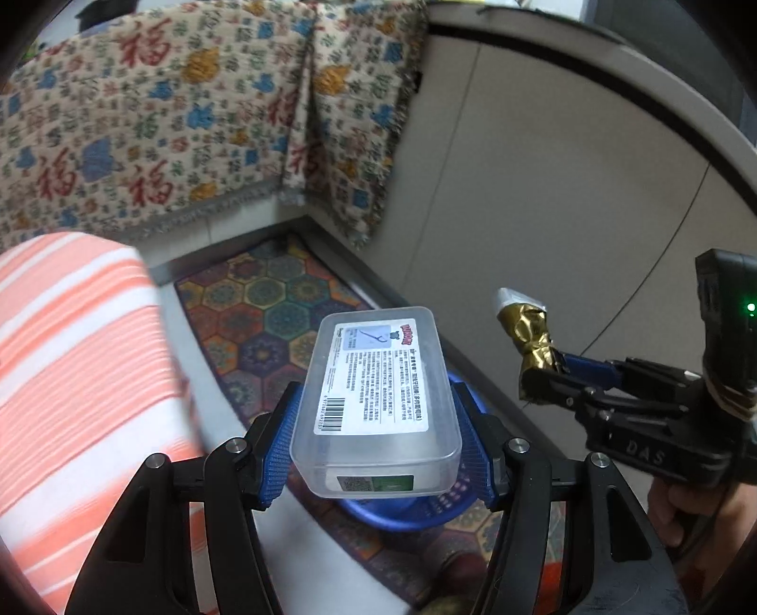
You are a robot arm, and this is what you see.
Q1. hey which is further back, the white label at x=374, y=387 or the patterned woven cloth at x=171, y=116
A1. The patterned woven cloth

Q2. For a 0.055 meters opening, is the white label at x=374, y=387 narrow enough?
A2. Yep

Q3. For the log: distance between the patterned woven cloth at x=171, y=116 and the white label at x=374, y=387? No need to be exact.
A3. About 0.70 meters

